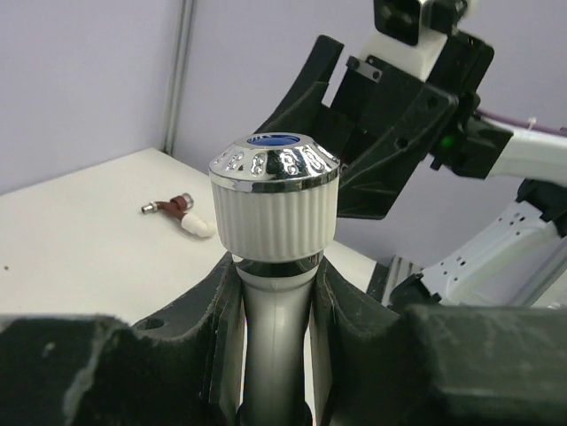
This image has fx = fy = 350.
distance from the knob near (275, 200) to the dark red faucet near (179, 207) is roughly 69.7cm
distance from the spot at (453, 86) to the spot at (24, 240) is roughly 66.6cm
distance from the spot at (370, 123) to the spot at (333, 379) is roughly 23.0cm
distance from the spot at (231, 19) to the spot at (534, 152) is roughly 71.7cm
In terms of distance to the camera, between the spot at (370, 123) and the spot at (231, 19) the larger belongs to the spot at (231, 19).
